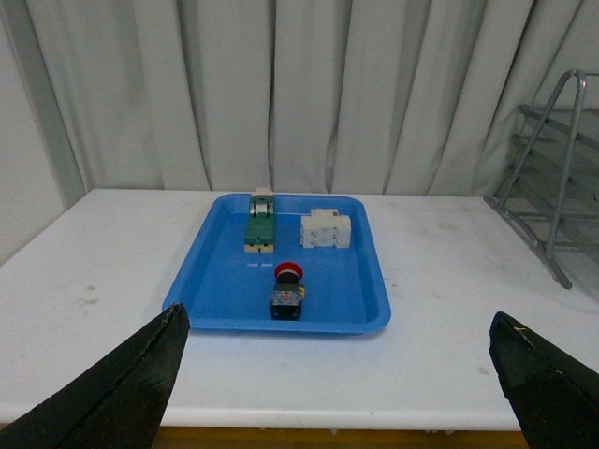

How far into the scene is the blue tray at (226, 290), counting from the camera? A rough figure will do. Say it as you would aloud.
Five hundred three millimetres
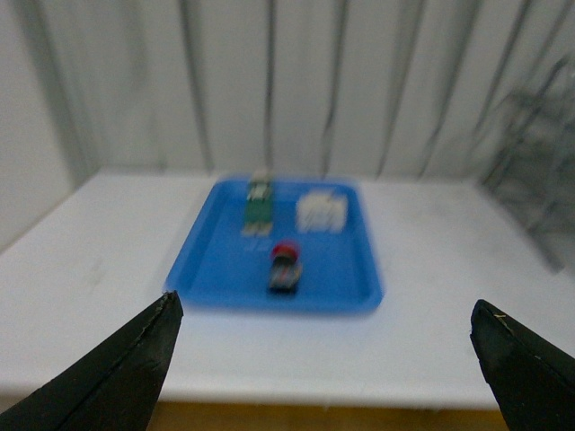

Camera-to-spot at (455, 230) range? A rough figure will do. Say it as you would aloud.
Five hundred ninety-one millimetres
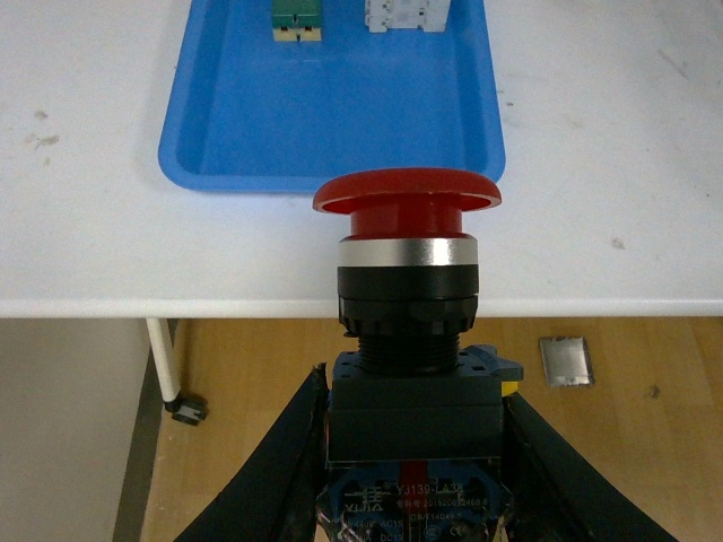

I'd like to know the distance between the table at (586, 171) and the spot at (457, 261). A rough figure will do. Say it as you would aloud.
Three hundred fifty-four millimetres
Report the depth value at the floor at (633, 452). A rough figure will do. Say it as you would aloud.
One thousand seven millimetres
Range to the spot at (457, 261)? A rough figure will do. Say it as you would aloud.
Eighty-three millimetres
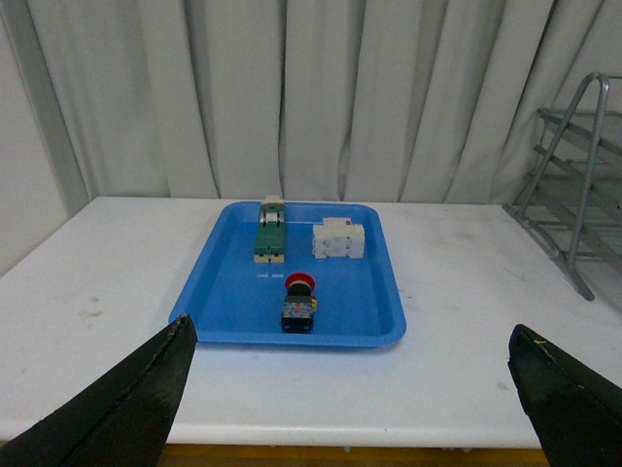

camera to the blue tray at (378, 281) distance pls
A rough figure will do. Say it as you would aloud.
Five hundred twenty-three millimetres
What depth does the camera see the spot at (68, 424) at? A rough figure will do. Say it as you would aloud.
Sixty-three millimetres
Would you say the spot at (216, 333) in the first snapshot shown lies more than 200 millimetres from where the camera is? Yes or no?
Yes
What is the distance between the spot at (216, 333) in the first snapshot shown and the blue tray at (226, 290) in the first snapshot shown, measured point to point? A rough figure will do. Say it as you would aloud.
Seventy-seven millimetres
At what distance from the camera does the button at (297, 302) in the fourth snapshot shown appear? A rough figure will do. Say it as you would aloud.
Four hundred fifty-six millimetres
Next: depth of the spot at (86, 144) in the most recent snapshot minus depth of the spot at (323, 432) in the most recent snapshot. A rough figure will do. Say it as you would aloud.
Three hundred twenty-six millimetres
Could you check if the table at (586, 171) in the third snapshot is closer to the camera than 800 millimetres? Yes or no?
Yes
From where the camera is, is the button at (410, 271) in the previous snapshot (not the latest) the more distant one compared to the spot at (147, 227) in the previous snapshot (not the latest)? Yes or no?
No
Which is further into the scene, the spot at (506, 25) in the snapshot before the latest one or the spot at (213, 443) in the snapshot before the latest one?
The spot at (213, 443) in the snapshot before the latest one
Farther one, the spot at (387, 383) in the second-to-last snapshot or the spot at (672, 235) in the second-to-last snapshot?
The spot at (672, 235) in the second-to-last snapshot
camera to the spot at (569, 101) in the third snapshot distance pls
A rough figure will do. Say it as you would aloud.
Four hundred seven millimetres
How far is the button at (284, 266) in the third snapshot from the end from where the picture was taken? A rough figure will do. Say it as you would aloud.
Four hundred fifty-six millimetres
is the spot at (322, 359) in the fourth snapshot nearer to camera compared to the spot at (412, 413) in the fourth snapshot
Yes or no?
No
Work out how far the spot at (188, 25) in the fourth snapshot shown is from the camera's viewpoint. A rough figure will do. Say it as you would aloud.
Five hundred seventy-one millimetres
